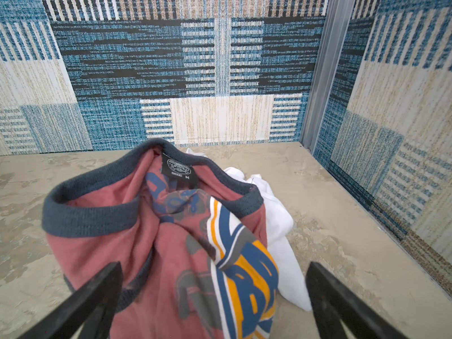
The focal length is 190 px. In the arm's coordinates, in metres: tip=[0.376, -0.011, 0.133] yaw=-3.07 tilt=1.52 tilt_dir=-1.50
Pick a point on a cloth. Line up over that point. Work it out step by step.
Cloth: at (184, 237)
Spot straight below the gripper: (212, 282)
Error right in the picture ≈ -0.018 m
Error up in the picture ≈ 0.029 m
Picture right, in the arm's axes = (cos(yaw), sin(yaw)) = (cos(-3.07), sin(-3.07)) = (-0.997, -0.072)
Picture up, in the arm's axes = (-sin(yaw), cos(yaw)) = (0.072, -0.997)
Move = error right × picture right + error up × picture up = -0.018 × (-0.997, -0.072) + 0.029 × (0.072, -0.997) = (0.020, -0.028) m
New position = tip + move = (0.376, -0.011) + (0.020, -0.028) = (0.396, -0.039) m
Length of the move = √(0.020² + (-0.028)²) = 0.034 m
Lined up before the move (within 0.02 m)? 0.034 ≥ 0.02, so no
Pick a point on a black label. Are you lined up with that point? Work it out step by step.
Black label: at (180, 172)
Spot straight below the gripper: (212, 282)
Error right in the picture ≈ -0.030 m
Error up in the picture ≈ 0.101 m
Picture right, in the arm's axes = (cos(yaw), sin(yaw)) = (cos(-3.07), sin(-3.07)) = (-0.997, -0.072)
Picture up, in the arm's axes = (-sin(yaw), cos(yaw)) = (0.072, -0.997)
Move = error right × picture right + error up × picture up = -0.030 × (-0.997, -0.072) + 0.101 × (0.072, -0.997) = (0.037, -0.099) m
New position = tip + move = (0.376, -0.011) + (0.037, -0.099) = (0.413, -0.110) m
Length of the move = √(0.037² + (-0.099)²) = 0.106 m
Lined up (within 0.02 m)? 0.106 ≥ 0.02, so no
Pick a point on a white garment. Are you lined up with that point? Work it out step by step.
White garment: at (280, 223)
Spot straight below the gripper: (212, 282)
Error right in the picture ≈ 0.076 m
Error up in the picture ≈ 0.102 m
Picture right, in the arm's axes = (cos(yaw), sin(yaw)) = (cos(-3.07), sin(-3.07)) = (-0.997, -0.072)
Picture up, in the arm's axes = (-sin(yaw), cos(yaw)) = (0.072, -0.997)
Move = error right × picture right + error up × picture up = 0.076 × (-0.997, -0.072) + 0.102 × (0.072, -0.997) = (-0.068, -0.107) m
New position = tip + move = (0.376, -0.011) + (-0.068, -0.107) = (0.308, -0.118) m
Length of the move = √((-0.068)² + (-0.107)²) = 0.127 m
Lined up (within 0.02 m)? 0.127 ≥ 0.02, so no
